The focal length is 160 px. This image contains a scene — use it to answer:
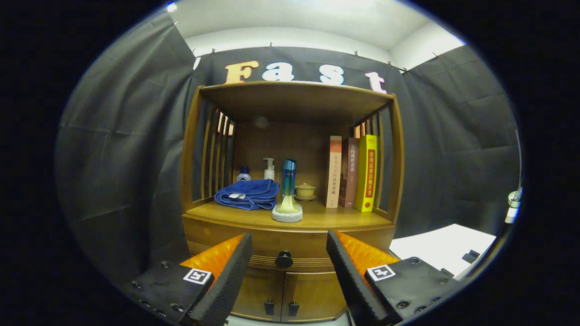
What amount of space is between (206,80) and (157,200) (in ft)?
3.61

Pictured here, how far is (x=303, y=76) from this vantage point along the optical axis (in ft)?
3.43

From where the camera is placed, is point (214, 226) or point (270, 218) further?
point (270, 218)

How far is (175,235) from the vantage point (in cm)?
83.8

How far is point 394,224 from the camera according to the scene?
0.33 metres

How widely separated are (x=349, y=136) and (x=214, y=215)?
681 mm

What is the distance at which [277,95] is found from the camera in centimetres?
45.2

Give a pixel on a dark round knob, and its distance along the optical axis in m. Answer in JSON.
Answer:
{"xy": [284, 259], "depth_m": 0.288}

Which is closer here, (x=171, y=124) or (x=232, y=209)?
(x=232, y=209)

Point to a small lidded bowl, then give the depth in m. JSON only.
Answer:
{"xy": [305, 190], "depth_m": 0.632}

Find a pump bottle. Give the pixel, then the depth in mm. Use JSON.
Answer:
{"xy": [269, 168], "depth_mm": 693}

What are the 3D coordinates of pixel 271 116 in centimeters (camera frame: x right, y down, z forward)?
(-7.6, -22.4, 65.8)

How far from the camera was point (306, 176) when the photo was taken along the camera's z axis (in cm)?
72.8

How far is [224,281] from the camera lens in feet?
0.20

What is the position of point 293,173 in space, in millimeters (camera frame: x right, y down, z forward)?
(14, 49, 670)

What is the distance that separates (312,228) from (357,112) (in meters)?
0.47

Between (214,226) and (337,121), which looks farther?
(337,121)

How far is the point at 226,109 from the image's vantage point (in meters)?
0.55

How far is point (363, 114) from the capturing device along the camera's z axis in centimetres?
54.4

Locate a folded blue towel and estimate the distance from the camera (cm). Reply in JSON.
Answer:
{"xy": [247, 193], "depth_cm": 48.5}

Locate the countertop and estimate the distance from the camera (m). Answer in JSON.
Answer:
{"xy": [321, 214], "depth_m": 0.447}

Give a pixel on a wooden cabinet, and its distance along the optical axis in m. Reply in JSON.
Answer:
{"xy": [289, 224], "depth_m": 0.362}

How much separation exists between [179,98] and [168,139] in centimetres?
39.5
